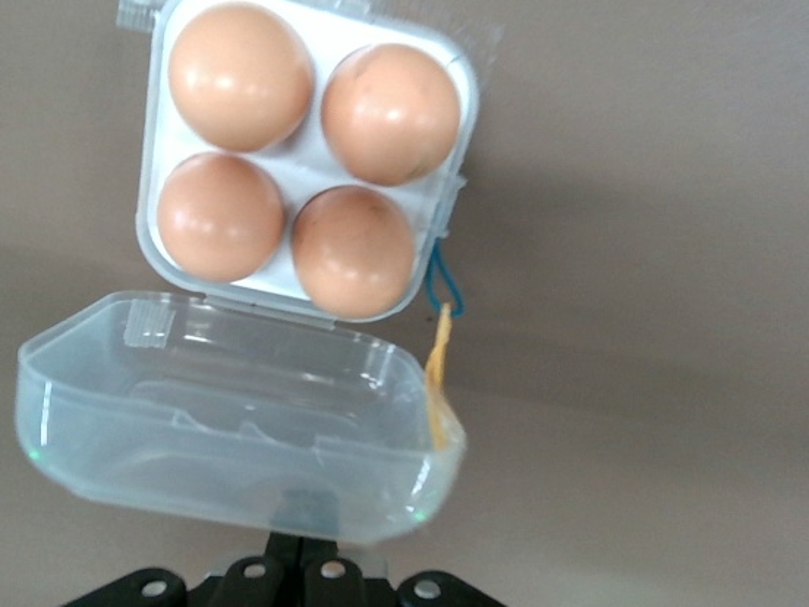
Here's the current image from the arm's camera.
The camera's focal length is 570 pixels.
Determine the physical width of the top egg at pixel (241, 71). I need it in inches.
1.6

